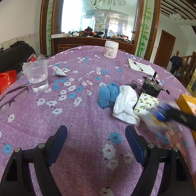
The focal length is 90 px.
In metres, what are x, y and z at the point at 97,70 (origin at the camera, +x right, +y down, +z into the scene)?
(-0.001, -0.108, 0.357)

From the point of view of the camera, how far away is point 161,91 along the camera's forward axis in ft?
1.037

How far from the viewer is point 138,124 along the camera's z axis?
175mm

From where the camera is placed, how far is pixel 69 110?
7.47 inches

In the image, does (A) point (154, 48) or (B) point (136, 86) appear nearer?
(B) point (136, 86)

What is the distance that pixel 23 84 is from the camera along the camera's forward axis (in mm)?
232

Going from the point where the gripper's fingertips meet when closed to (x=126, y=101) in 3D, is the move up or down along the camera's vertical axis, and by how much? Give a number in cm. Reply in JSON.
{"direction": "up", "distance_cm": 3.3}

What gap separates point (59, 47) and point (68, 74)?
4.043 feet

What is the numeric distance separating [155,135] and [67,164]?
0.176 meters

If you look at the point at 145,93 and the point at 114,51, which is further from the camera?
the point at 114,51

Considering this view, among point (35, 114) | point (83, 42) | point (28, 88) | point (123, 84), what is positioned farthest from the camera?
point (83, 42)

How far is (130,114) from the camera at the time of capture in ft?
0.583

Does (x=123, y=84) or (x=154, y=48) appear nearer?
(x=123, y=84)

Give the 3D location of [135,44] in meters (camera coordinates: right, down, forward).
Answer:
(0.517, -0.744, 1.055)

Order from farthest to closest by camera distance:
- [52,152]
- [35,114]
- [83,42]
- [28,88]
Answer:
[83,42], [28,88], [35,114], [52,152]

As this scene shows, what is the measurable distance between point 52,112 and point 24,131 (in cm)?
7.6

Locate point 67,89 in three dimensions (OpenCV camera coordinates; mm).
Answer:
(-84, -23, 248)

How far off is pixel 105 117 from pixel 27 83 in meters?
0.269

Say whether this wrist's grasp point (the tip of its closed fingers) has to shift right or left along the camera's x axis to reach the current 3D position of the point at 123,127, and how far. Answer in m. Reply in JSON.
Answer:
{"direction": "right", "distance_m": 0.053}

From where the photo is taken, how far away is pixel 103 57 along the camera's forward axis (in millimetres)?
547

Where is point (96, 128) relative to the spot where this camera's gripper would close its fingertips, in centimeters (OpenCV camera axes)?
(0.0, 1.6, 3.6)

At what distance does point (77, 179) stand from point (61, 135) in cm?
7.2

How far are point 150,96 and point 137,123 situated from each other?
0.278 feet

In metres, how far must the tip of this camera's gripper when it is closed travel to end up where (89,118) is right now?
0.054

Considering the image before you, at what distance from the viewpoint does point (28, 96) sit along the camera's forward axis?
203 mm

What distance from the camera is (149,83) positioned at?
0.226 meters

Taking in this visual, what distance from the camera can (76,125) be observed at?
0.165 meters
